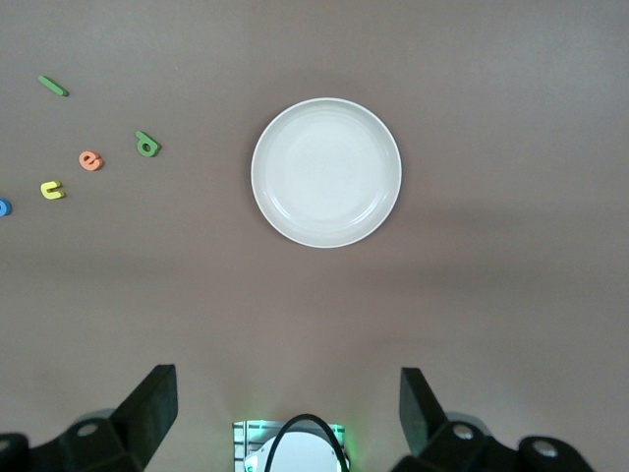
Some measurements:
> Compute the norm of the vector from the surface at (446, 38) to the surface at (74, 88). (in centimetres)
47.8 cm
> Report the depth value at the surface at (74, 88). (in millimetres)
485 mm
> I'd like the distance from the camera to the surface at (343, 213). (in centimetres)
53.7 cm
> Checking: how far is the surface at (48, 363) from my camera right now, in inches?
24.3 in
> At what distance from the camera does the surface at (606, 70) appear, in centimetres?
48.3 cm
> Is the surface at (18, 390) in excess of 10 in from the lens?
yes
